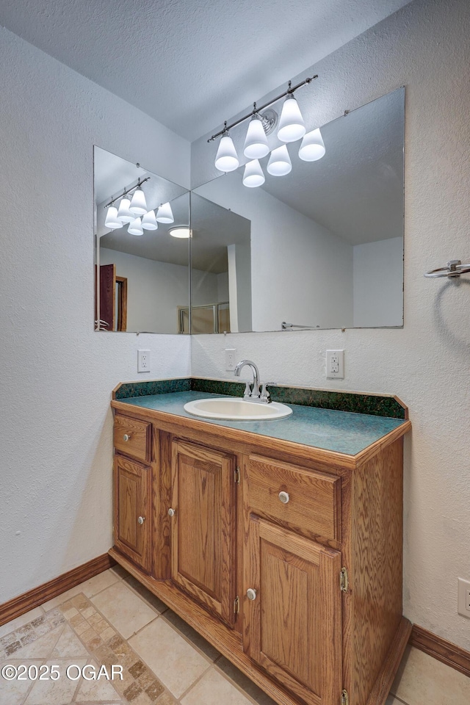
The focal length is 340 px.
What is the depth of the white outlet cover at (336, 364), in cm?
141.4
